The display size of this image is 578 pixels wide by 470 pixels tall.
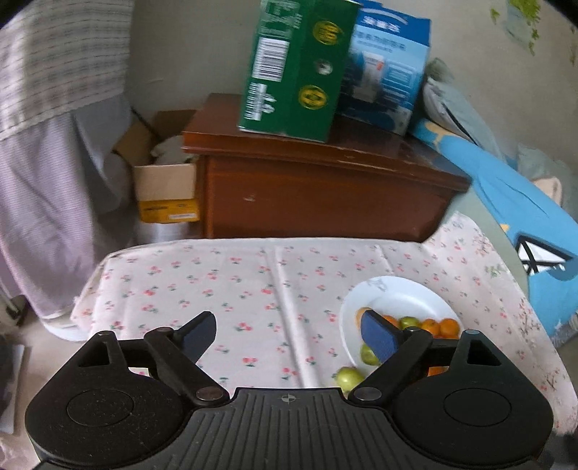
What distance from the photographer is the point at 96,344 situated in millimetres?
74

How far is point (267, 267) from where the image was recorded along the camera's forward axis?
1.258 feet

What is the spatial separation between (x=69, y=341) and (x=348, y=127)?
83.2cm

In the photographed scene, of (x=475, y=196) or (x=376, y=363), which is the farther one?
(x=475, y=196)

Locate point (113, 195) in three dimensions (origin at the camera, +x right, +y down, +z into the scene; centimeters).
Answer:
(-33.4, -10.3, 42.5)

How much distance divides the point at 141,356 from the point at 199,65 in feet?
2.422

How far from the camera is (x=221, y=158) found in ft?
1.096

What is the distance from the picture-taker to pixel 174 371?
6.8 centimetres

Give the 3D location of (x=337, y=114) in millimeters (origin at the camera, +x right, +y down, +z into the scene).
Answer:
(110, -310, 558)

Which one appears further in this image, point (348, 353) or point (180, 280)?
point (180, 280)

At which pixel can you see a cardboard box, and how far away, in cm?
[166, 188], 47.0 cm

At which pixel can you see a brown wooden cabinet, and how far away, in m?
[325, 195], 0.402 m

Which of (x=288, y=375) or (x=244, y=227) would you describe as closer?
(x=288, y=375)

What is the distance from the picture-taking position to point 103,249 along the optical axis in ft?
1.446

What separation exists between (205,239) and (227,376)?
0.214 metres

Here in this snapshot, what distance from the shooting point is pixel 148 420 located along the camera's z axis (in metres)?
0.046

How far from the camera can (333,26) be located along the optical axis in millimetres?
231

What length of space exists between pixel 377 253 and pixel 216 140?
0.318 metres

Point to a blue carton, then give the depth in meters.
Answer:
[386,72], 0.467 meters

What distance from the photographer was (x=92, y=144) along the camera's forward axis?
0.337m

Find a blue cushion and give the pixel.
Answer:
(523, 216)

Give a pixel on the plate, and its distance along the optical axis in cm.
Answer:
(397, 300), 37.3 cm

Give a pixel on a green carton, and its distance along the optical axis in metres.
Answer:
[296,68], 0.266 metres
